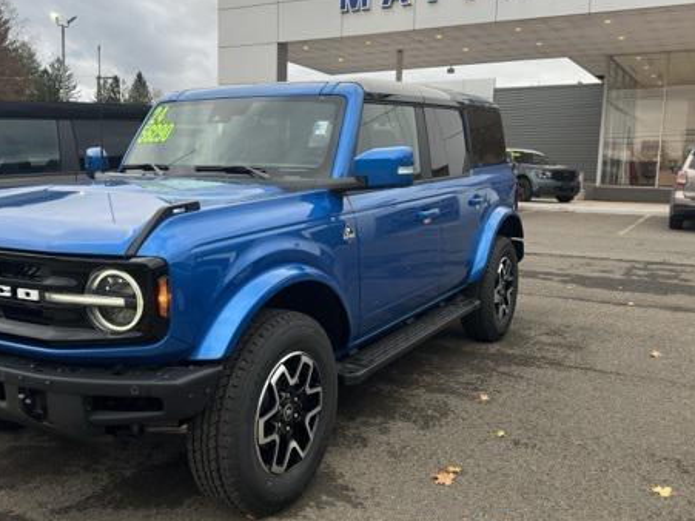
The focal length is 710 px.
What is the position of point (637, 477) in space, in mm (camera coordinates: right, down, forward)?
(1416, 1061, 3543)

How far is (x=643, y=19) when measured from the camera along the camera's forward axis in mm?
19585

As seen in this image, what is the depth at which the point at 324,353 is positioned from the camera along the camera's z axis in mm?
3257

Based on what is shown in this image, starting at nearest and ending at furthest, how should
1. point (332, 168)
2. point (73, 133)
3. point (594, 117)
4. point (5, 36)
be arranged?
point (332, 168) < point (73, 133) < point (594, 117) < point (5, 36)

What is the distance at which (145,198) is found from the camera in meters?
3.03

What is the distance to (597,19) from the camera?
1945 cm

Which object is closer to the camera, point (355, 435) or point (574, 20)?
point (355, 435)

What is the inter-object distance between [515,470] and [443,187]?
1.98 meters

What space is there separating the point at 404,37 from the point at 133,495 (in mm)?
20392

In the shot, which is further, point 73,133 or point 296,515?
point 73,133

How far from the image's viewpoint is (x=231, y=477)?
2778mm

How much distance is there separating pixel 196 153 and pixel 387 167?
125cm

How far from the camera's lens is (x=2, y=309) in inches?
108

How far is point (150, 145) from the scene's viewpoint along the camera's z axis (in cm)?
433

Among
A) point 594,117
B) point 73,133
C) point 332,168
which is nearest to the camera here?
point 332,168

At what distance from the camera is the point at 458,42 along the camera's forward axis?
74.1 feet

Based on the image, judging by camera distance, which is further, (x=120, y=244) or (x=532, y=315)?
(x=532, y=315)

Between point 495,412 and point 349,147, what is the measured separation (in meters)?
1.86

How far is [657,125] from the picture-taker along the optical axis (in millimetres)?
26768

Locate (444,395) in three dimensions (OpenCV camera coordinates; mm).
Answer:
(626, 874, 4627)

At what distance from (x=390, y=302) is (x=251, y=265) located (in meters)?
1.38

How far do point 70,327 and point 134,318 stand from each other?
0.94ft

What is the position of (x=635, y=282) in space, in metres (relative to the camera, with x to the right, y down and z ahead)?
(3.49, 0.27, 8.79)
